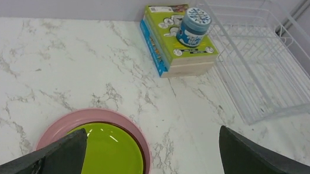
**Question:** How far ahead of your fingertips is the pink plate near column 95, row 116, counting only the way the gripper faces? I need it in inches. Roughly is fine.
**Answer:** 7 inches along the approach axis.

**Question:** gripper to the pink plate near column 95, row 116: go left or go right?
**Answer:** Going by the photo, left.

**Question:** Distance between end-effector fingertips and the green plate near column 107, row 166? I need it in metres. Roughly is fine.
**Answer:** roughly 0.28 metres

